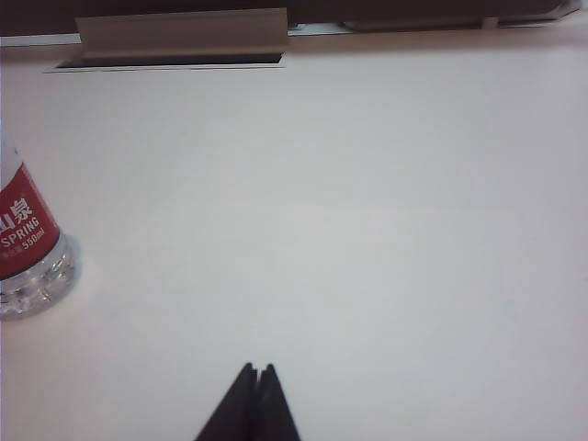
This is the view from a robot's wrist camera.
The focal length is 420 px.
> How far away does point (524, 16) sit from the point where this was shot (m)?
0.660
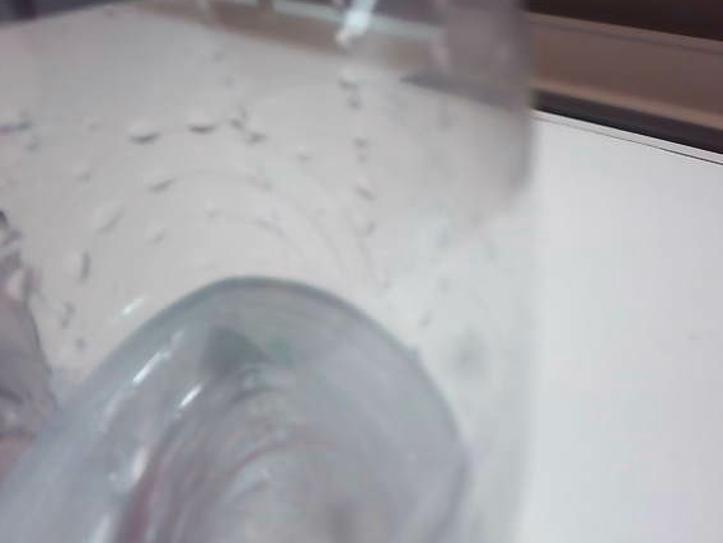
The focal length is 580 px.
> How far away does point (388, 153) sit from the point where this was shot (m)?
0.406
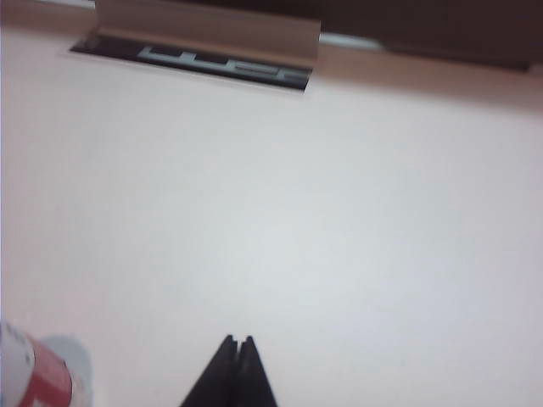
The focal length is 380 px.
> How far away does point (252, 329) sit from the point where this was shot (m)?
0.319
